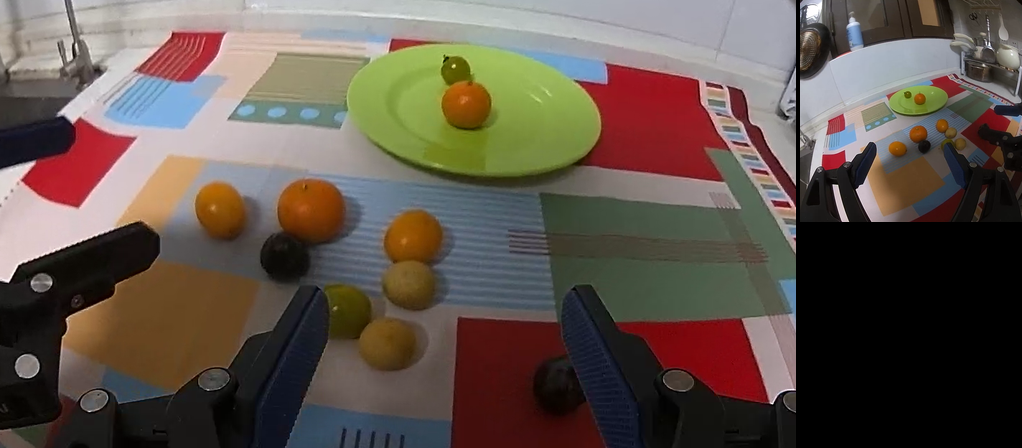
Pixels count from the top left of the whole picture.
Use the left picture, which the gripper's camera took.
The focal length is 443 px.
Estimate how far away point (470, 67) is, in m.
0.432
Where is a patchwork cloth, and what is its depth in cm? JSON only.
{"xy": [640, 246], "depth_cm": 27.5}
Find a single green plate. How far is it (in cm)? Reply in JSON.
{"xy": [547, 138], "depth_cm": 34.9}
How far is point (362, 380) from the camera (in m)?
0.190
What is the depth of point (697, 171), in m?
0.351
